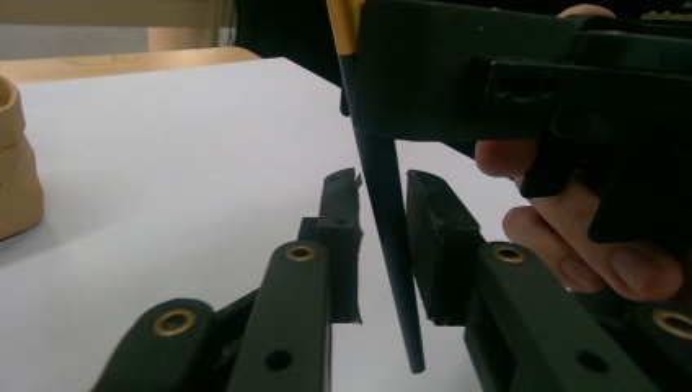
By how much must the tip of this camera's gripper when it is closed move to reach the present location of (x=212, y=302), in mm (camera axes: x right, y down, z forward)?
(-87, 60, 93)

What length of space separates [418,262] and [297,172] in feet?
0.829

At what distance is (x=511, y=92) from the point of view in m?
0.063

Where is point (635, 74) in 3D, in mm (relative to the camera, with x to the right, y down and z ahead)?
(54, -23, 66)

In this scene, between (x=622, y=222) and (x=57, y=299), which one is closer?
(x=622, y=222)

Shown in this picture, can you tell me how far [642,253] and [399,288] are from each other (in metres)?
0.074

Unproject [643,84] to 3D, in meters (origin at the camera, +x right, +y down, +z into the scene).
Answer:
(0.056, -0.021, 0.066)

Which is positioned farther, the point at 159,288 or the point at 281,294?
the point at 159,288

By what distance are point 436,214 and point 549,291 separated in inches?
1.07

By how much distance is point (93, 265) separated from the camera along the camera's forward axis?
0.202m

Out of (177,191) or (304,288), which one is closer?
(304,288)

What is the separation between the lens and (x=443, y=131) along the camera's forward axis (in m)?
0.068

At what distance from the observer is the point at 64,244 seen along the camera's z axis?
20.8 cm

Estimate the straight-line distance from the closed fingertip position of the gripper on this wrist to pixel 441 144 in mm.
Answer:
376

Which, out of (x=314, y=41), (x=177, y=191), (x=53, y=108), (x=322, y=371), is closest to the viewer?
(x=322, y=371)

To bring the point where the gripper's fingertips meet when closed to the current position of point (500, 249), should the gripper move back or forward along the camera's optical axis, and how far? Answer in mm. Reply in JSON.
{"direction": "back", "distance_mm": 37}

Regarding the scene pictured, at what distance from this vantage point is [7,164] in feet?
0.591

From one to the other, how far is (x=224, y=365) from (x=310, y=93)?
1.481ft

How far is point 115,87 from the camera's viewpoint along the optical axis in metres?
0.361

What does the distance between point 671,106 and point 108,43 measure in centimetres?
249.9

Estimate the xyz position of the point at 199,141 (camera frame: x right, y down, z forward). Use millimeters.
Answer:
(-135, -51, 328)

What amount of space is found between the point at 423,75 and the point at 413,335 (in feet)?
0.258

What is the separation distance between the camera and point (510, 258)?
0.238 ft

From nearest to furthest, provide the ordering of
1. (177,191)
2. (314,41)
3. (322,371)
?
(322,371) < (177,191) < (314,41)

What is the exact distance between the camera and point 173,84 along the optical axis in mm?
399

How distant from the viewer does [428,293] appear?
8.4 cm

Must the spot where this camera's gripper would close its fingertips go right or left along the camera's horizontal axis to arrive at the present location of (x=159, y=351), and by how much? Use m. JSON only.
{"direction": "left", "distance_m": 0.038}
